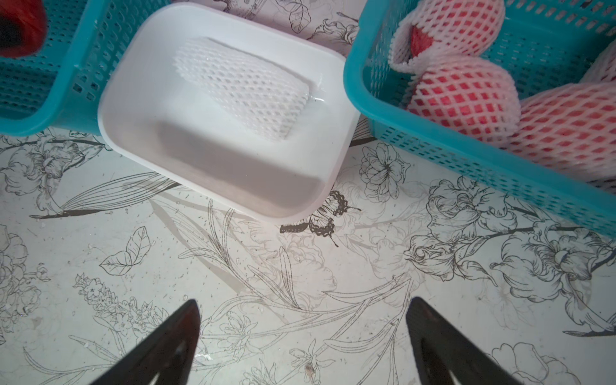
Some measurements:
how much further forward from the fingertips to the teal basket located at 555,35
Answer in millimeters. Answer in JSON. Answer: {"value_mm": 235}
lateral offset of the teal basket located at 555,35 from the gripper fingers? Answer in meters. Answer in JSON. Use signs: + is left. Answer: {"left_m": -0.288}
